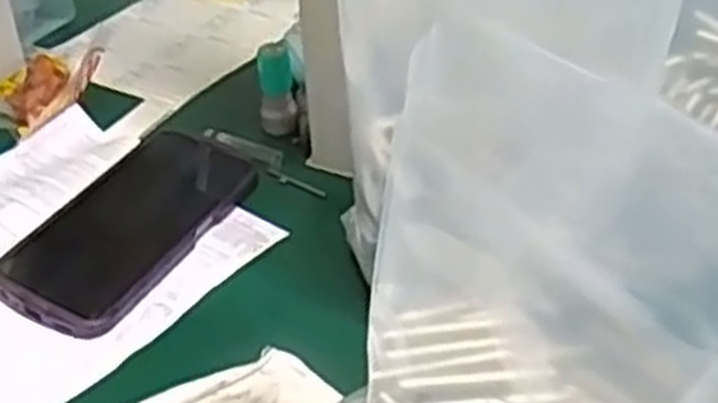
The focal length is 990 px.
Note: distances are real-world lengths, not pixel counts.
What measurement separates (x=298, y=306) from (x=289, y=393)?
82 mm

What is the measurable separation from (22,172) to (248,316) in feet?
0.68

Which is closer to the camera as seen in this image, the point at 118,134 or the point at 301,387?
the point at 301,387

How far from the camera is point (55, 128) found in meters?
0.67

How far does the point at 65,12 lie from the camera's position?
2.653 ft

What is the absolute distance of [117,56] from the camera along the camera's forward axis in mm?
765

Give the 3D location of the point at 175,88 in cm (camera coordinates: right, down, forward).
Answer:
(-13.7, -8.4, 73.3)

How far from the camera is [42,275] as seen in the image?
0.54 m

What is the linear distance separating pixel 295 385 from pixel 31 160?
27.5cm

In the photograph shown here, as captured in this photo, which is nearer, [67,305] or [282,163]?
[67,305]

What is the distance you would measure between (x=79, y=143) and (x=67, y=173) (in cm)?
3.5

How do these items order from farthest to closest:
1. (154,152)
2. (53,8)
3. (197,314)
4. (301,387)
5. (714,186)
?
(53,8) > (154,152) > (197,314) > (301,387) > (714,186)

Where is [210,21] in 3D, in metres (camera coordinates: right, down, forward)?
(-0.125, -0.152, 0.829)

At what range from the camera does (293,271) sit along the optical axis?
57.1 cm

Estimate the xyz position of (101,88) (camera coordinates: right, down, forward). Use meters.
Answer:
(-0.187, -0.082, 0.712)

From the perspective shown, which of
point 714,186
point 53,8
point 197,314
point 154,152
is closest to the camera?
point 714,186

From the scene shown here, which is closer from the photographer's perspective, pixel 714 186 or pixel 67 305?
pixel 714 186

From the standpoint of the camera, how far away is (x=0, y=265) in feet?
1.78

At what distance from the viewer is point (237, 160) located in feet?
2.08

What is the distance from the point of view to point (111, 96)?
0.71 m

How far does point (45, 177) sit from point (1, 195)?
0.098 ft

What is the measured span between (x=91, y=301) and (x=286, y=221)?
0.426ft

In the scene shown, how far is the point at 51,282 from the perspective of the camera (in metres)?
0.53
